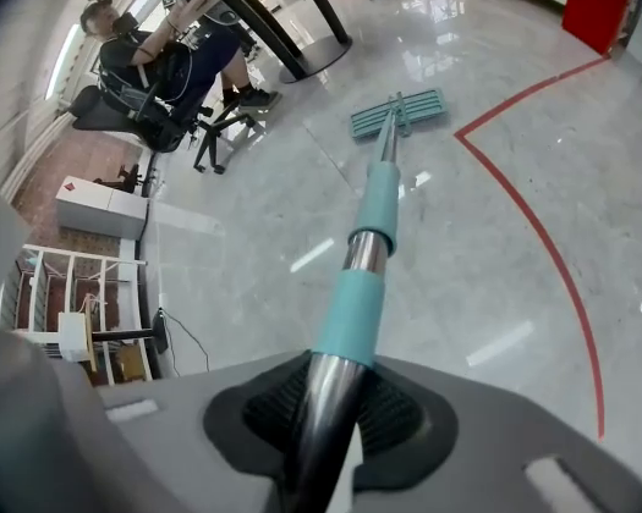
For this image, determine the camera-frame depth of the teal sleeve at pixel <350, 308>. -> 9.1 centimetres
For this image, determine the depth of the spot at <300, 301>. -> 62.9 centimetres
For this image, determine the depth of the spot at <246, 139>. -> 98.0 centimetres
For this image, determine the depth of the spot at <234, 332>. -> 80.0 centimetres
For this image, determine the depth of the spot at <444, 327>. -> 39.7 centimetres
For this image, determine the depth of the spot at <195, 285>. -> 105.0 centimetres
